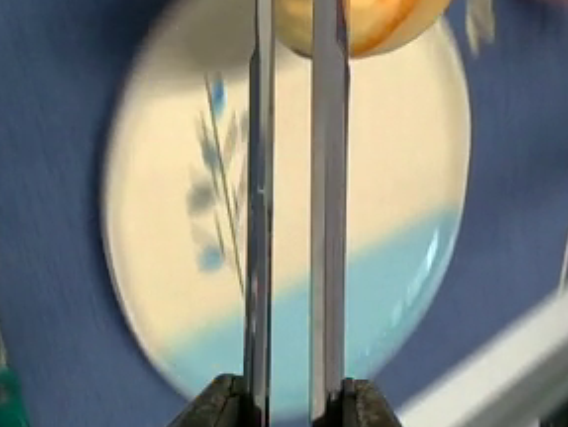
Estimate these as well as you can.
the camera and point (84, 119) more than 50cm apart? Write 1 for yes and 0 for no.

0

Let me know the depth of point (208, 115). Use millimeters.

Point (208, 115) has a depth from the camera of 307mm.

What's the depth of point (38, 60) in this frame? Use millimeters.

Measured from the camera, point (38, 60) is 265mm away.

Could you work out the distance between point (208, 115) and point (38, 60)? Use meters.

The distance separating point (208, 115) and point (38, 60) is roughly 0.068m.

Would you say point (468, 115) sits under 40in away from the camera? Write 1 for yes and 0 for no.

1

